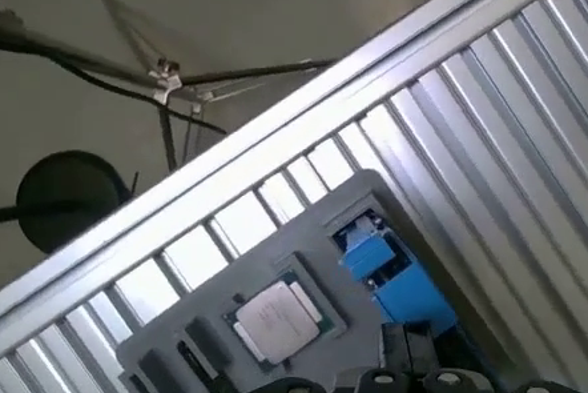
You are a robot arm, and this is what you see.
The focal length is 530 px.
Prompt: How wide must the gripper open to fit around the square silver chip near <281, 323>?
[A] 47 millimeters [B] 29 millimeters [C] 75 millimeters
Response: A

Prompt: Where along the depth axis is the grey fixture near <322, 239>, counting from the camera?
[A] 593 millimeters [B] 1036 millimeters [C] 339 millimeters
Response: C

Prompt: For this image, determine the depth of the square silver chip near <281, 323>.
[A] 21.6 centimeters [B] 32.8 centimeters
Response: B

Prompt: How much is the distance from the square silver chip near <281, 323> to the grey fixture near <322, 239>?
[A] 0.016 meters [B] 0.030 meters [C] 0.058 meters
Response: C

